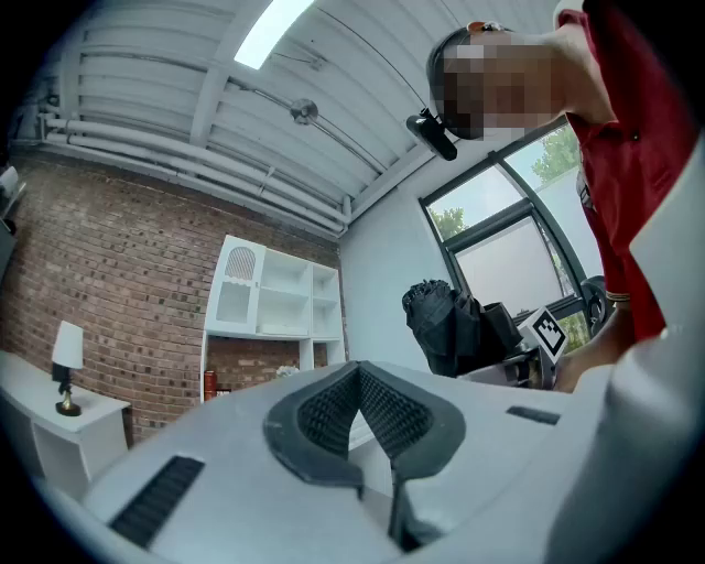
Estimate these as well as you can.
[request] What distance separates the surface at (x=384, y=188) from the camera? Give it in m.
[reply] about 1.7 meters
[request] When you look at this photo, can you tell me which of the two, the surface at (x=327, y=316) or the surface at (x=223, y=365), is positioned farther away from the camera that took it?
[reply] the surface at (x=327, y=316)
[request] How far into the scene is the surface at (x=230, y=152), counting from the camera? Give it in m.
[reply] about 1.2 meters
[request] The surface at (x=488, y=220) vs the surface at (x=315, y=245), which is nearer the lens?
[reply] the surface at (x=488, y=220)
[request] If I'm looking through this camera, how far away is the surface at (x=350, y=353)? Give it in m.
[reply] about 1.7 meters
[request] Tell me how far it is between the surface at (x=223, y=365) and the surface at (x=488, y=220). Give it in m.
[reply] about 2.4 meters
